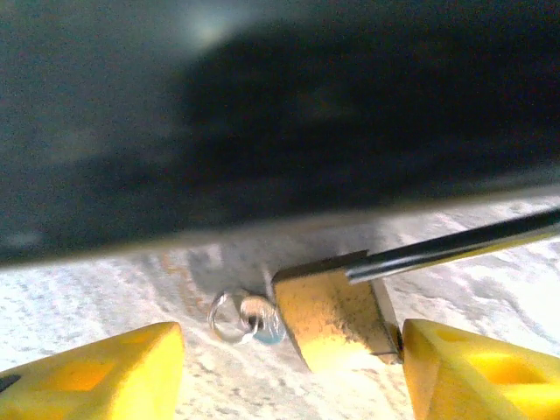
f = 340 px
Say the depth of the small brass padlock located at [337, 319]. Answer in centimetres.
Approx. 8.7 centimetres.

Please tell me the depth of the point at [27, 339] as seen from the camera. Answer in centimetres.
Approx. 10.5 centimetres.

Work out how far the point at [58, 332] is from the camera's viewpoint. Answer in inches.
Approx. 4.1 inches.

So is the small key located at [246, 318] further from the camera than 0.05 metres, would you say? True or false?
True.

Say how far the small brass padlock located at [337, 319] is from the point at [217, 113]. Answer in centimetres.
Approx. 6.8 centimetres.

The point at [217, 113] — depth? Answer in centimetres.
Approx. 10.3 centimetres.

